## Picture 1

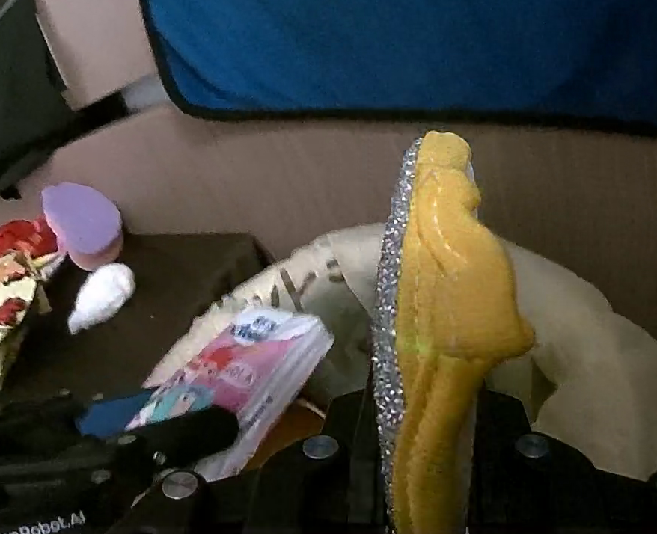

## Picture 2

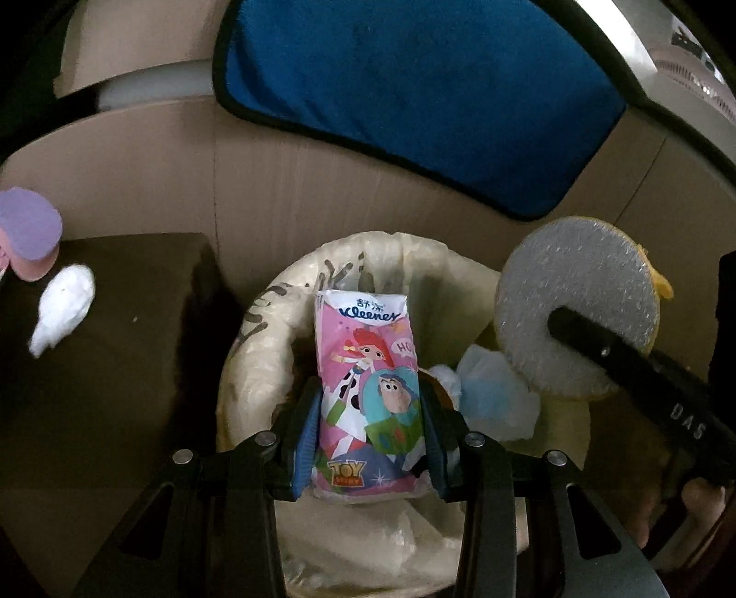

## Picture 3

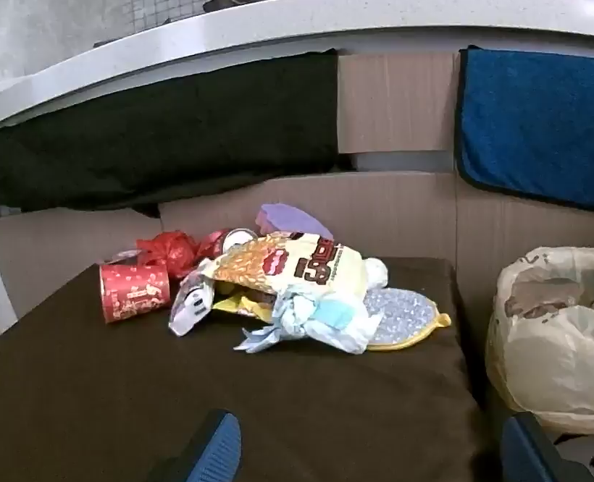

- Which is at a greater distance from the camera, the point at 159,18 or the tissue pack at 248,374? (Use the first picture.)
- The point at 159,18.
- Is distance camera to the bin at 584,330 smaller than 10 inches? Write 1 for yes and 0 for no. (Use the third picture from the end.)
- 1
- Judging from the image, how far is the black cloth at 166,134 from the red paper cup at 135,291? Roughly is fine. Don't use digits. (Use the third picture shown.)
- Nine inches.
